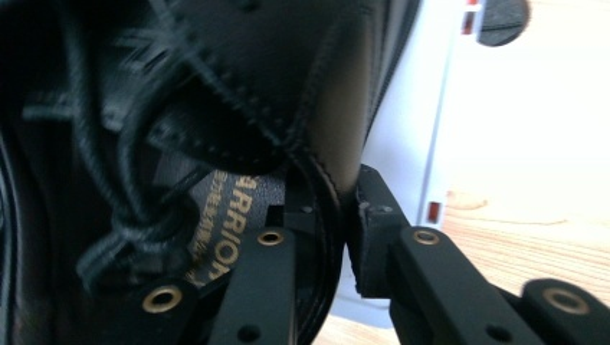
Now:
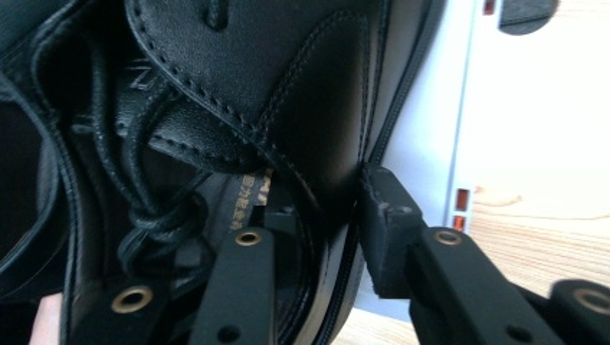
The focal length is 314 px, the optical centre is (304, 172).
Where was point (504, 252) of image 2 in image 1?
[468, 253]
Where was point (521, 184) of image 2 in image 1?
[487, 189]
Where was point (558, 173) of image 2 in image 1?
[521, 180]
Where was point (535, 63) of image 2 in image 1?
[507, 75]
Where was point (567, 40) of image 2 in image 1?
[536, 55]
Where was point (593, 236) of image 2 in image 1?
[548, 240]
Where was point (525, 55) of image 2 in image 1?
[498, 66]
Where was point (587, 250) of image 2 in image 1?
[542, 253]
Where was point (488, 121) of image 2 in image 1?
[460, 127]
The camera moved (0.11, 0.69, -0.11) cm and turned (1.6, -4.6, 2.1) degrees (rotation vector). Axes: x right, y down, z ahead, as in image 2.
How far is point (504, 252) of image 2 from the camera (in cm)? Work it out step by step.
In image 1: (468, 253)
Lens distortion: small
Without the rotation = (468, 253) rotated by (-1.6, 4.6, -2.1) degrees = (506, 260)
Disparity in y = 260 - 252 = 8 px, too small to triangulate
Estimated depth ≈ 28.5 cm
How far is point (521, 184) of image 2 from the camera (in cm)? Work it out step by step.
In image 1: (487, 189)
Lens distortion: small
Without the rotation = (487, 189) rotated by (-1.6, 4.6, -2.1) degrees = (524, 191)
Disparity in y = 191 - 184 = 7 px, too small to triangulate
Estimated depth ≈ 27.6 cm
